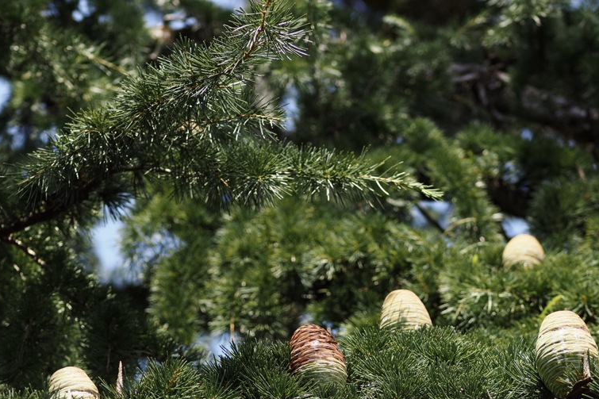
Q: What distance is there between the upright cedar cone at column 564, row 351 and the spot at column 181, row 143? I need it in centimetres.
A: 45.6 centimetres
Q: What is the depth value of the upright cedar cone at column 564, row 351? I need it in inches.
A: 44.8 inches
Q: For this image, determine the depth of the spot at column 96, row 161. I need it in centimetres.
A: 127.1 centimetres
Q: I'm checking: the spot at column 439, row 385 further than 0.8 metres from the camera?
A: yes
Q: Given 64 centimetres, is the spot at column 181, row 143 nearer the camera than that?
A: no
